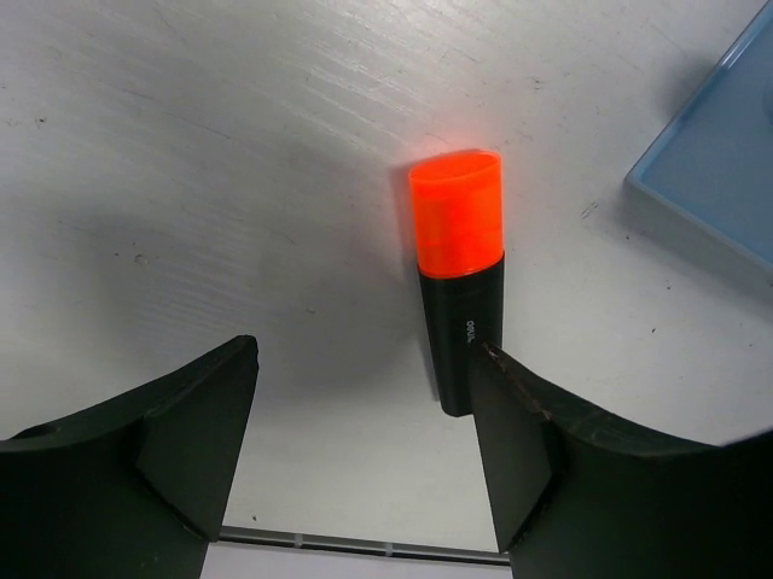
Q: Quick one: depth of the light blue tray? Answer in a sentence.
A: The light blue tray appears at a camera distance of 13.0 cm.
Q: Quick one: depth of the orange-capped highlighter? Answer in a sentence.
A: The orange-capped highlighter appears at a camera distance of 12.7 cm.
Q: How broad is the orange-capped highlighter? Answer in a sentence.
A: Width-wise, the orange-capped highlighter comes in at 2.6 cm.
Q: how far away is the light blue tray at pixel (707, 165) from the orange-capped highlighter at pixel (457, 186)
Answer in a sentence.
A: The estimated distance from the light blue tray at pixel (707, 165) to the orange-capped highlighter at pixel (457, 186) is 7.1 cm.
